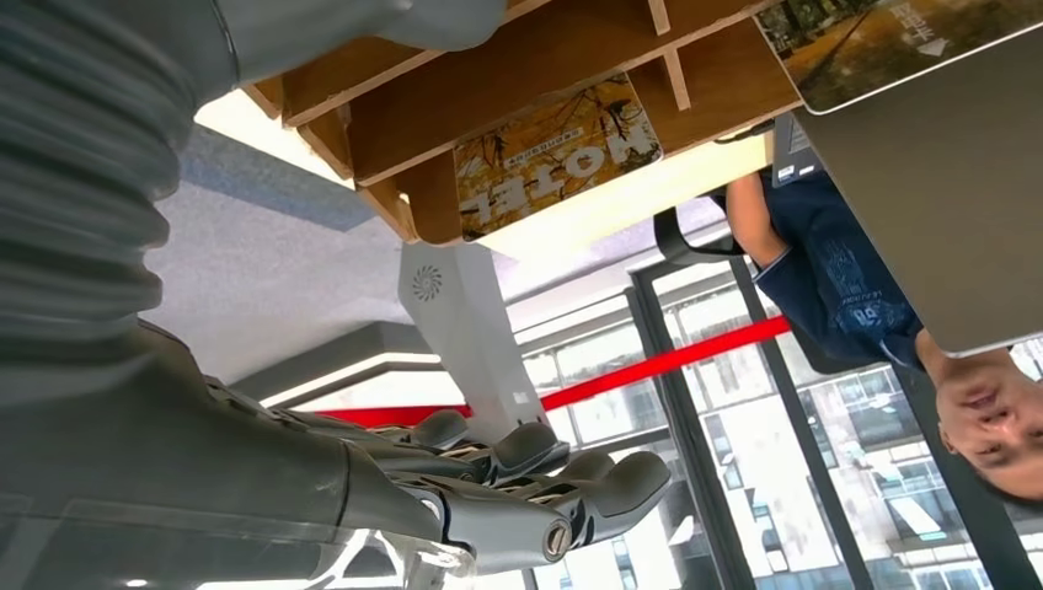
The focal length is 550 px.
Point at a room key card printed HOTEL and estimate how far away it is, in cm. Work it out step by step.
Location: (577, 141)
Endpoints: (457, 195), (644, 113)
Size in the image = sqrt((644 - 457)**2 + (195 - 113)**2) = 204 px
Actual size ~ 5.5 cm
Distance from the camera = focal length * actual size / size in the image = 550 * 5.5 / 204 = 14.8 cm
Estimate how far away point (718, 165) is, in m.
0.561
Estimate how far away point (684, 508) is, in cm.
340.5
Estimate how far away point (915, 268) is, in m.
0.292
